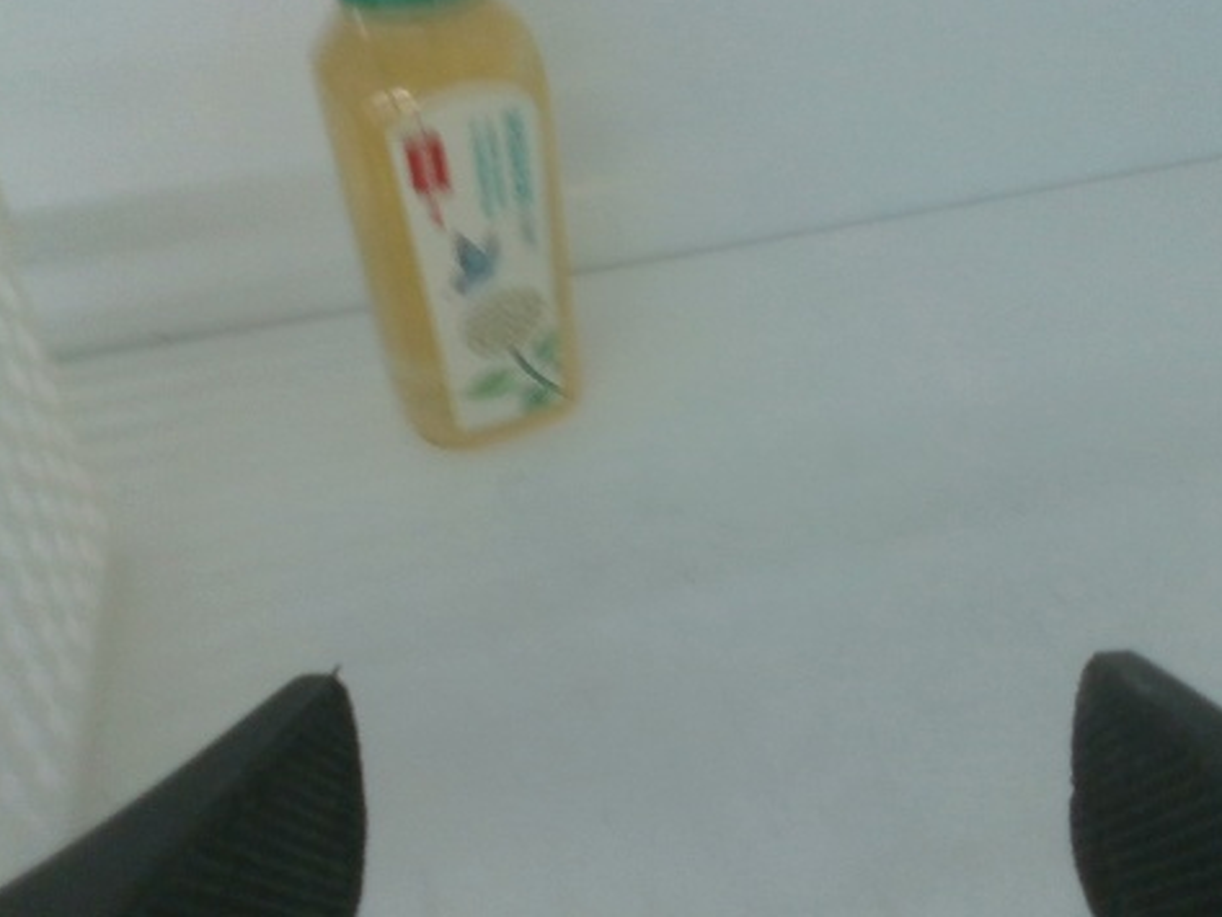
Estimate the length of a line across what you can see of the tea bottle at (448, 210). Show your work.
True span ≈ 6.0 cm
Endpoints: (354, 228), (560, 190)
Span in pixels = √((560 − 354)² + (228 − 190)²) = 209 px
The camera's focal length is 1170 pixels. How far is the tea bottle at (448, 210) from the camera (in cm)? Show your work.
Distance = focal length × true span ÷ span in pixels = 1170 × 6.0 ÷ 209 = 33.6 cm
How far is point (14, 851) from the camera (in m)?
0.262
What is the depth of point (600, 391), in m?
0.424
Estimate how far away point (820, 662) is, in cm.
32.6
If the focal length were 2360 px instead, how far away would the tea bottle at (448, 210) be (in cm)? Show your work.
Distance = focal length × true span ÷ span in pixels = 2360 × 6.0 ÷ 209 = 67.8 cm
